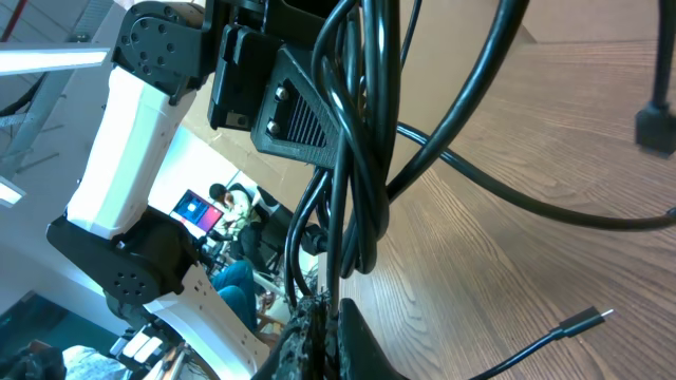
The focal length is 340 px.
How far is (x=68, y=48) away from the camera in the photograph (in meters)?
2.911

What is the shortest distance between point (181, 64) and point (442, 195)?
22.88 inches

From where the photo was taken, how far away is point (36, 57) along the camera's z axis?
2.668m

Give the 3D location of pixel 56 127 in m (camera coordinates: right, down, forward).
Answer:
(-2.918, -0.638, 3.554)

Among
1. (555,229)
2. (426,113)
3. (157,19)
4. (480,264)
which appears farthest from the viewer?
(426,113)

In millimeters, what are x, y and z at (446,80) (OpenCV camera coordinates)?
(290, -282, 899)

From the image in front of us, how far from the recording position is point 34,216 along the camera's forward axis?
3801 millimetres

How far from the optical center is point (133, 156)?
12.18 inches

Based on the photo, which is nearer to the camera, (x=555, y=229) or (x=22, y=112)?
(x=555, y=229)

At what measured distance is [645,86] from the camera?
1.573 feet

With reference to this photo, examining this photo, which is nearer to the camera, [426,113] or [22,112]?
[426,113]

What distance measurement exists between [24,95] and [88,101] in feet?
1.588

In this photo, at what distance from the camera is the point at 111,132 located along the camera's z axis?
299mm

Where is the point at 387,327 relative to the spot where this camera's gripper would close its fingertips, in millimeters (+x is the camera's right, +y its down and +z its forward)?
(90, 208, 500)

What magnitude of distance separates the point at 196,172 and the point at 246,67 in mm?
3521

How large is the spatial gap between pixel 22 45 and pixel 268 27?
3.470 metres

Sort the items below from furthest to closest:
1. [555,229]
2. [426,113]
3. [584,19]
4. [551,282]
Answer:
[426,113], [584,19], [555,229], [551,282]

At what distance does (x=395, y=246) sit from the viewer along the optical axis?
0.740 m

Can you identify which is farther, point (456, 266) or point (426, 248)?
point (426, 248)

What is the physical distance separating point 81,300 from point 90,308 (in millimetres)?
143

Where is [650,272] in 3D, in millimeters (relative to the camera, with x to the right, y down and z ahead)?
(308, 83, 334)

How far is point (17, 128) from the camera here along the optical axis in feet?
10.744

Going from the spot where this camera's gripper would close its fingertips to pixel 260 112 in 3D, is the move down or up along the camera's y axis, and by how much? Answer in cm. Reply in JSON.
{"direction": "up", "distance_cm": 8.1}

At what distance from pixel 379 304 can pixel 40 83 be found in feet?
12.962

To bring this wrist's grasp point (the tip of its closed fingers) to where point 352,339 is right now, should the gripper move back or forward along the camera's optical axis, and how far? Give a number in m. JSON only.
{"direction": "back", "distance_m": 0.028}

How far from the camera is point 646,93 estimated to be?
47.0cm

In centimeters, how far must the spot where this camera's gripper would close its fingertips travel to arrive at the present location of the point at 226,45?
16.5
